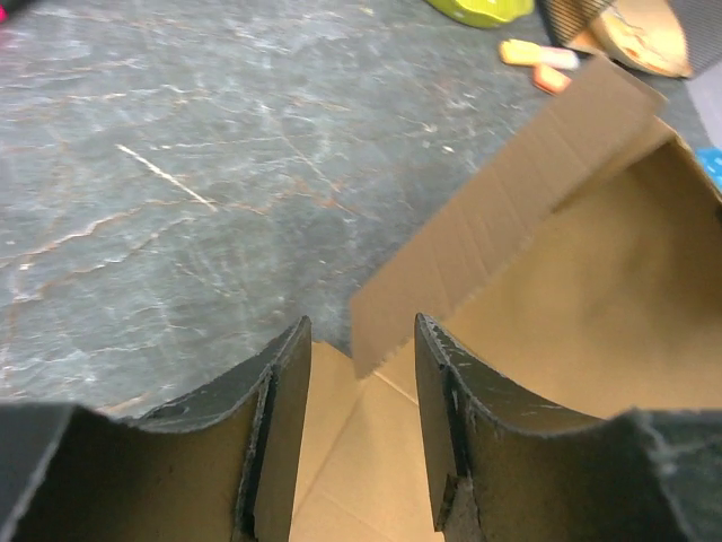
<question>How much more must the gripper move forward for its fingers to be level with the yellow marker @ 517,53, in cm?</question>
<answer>38.7 centimetres</answer>
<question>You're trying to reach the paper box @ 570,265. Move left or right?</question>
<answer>right</answer>
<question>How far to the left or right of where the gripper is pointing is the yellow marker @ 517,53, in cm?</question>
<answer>right by 15.9 centimetres</answer>
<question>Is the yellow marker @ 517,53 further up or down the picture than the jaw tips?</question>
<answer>up</answer>
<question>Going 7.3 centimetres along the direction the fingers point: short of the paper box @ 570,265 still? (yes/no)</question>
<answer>yes</answer>
